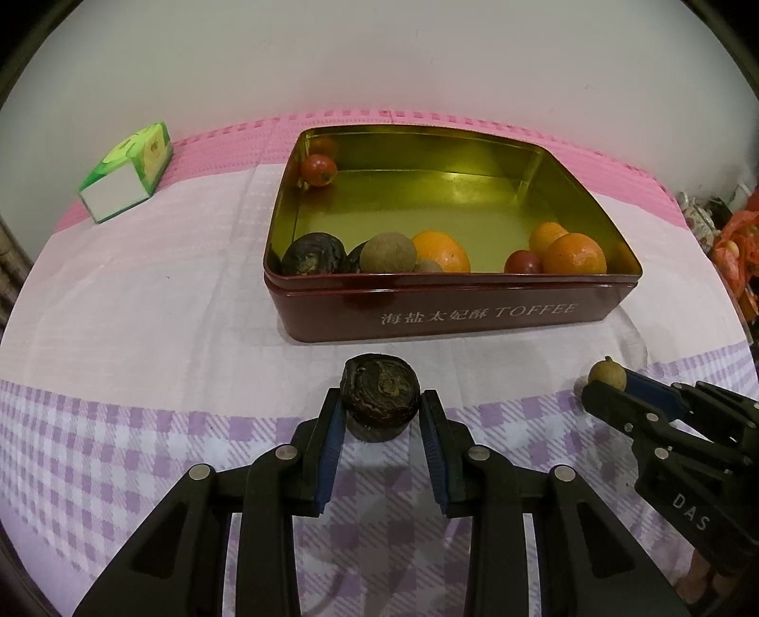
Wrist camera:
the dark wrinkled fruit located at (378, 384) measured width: 3.1 cm
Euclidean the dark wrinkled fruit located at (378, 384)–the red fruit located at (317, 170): 18.6 cm
